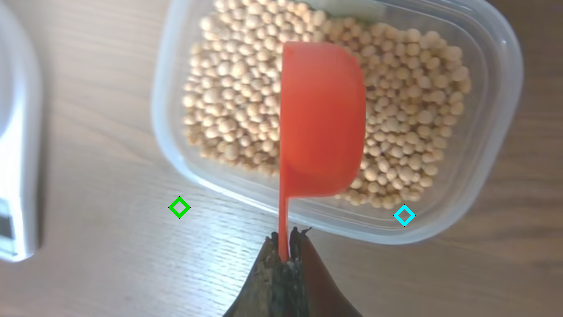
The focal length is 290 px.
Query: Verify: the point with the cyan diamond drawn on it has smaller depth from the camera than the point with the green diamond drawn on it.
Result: yes
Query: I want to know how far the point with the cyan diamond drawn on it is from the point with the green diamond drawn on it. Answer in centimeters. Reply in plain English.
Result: Close to 17.0 centimeters.
